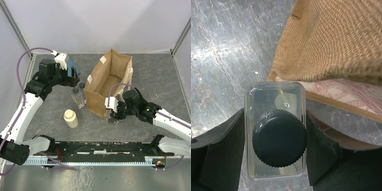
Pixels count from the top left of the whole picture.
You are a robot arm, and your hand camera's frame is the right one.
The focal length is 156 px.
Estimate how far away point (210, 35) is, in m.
0.26
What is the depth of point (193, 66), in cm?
25.4
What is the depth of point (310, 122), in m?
0.11
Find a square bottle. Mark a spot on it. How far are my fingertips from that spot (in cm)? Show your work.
Where the fingertips would meet: at (273, 113), depth ≈ 14.9 cm
Square bottle: at (276, 125), depth ≈ 10.5 cm
Ahead = object depth - fingertip depth = 10.5 - 14.9 = -4.4 cm
Right of the fingertips ≈ 0.2 cm
Down from the fingertips ≈ 0.3 cm
Straight-line distance = sqrt(ahead^2 + right^2 + down^2) = sqrt((-4.4)^2 + 0.2^2 + 0.3^2) = 4.4 cm
